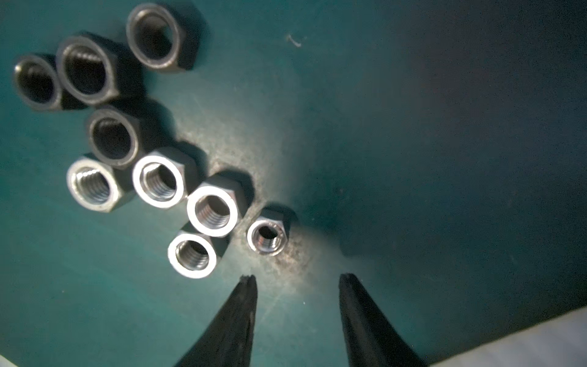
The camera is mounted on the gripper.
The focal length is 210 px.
straight-line distance the worktop located at (413,158) to point (104,159) - 13.5 cm
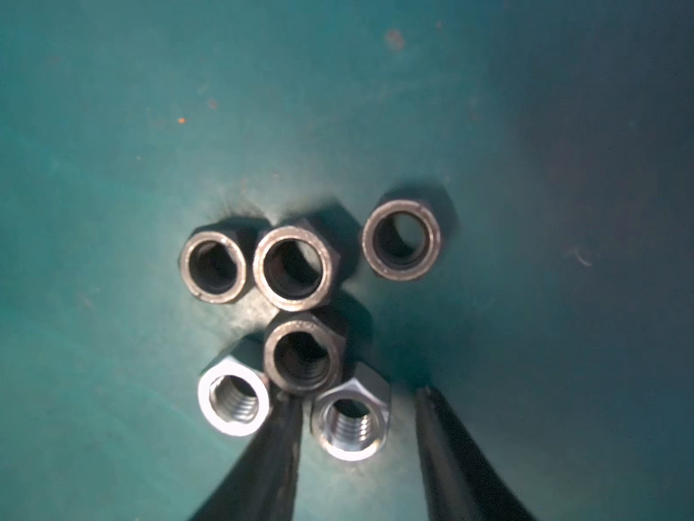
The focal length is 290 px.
straight-line distance the table located at (70,179) to the silver nut located at (351,421) - 11.9 cm
